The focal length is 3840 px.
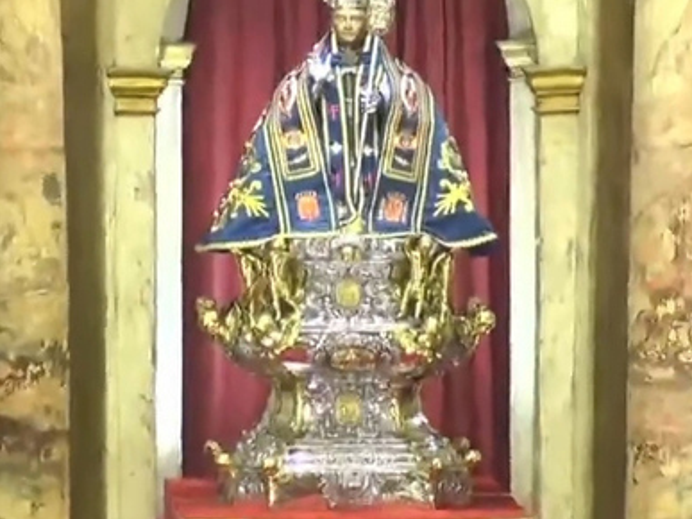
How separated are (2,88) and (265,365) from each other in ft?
5.06

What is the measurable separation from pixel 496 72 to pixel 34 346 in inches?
92.8

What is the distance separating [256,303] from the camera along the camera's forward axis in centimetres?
1405

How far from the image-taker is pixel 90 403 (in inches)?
537

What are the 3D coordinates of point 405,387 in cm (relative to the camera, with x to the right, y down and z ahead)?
(22, 47, 1407)

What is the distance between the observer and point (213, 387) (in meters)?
14.6

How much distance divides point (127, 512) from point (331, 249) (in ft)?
4.03

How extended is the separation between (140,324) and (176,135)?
118cm

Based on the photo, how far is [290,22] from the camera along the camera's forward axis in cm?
1462

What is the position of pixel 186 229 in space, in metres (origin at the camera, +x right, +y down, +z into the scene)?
(-0.60, -0.11, 14.57)

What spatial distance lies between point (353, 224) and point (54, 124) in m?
1.27

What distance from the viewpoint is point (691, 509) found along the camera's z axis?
1338 cm

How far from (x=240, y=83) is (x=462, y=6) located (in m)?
0.89

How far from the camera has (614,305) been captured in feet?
44.7

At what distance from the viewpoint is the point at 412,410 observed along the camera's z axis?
14.1 meters

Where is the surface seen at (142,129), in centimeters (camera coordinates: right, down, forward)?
(-72, -46, 1349)

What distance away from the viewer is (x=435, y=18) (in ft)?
48.2

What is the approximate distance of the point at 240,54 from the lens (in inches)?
574
